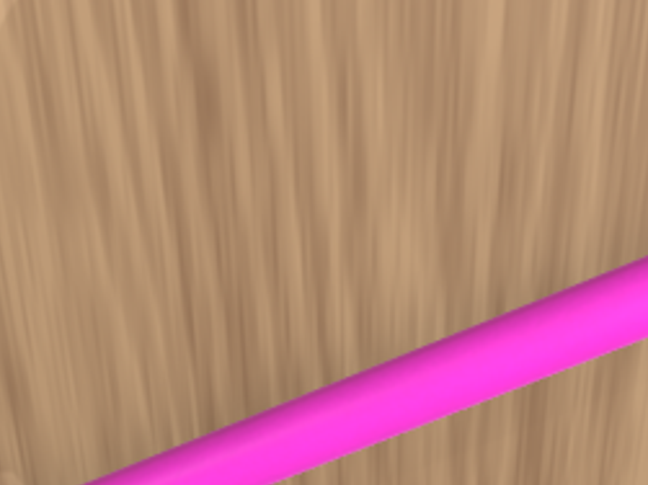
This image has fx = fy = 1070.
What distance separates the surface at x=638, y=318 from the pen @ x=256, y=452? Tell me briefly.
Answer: About 39 mm.
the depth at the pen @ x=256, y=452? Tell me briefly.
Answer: About 105 mm.
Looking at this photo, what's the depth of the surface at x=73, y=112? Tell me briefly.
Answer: Looks like 99 mm.
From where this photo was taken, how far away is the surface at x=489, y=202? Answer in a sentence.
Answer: That's 101 mm.
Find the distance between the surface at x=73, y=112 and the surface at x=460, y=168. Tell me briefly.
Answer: ~36 mm
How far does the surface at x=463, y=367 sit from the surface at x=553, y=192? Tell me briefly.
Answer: 19 mm or so.
